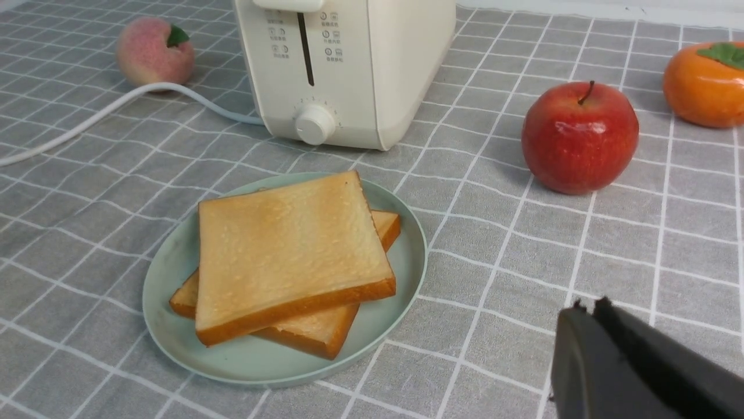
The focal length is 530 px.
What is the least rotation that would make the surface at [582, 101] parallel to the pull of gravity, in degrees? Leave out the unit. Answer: 81
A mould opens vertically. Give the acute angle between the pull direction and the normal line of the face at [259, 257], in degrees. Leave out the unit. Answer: 1
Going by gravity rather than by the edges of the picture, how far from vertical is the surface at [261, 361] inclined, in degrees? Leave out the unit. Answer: 88
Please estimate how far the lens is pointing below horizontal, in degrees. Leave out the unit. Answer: 41
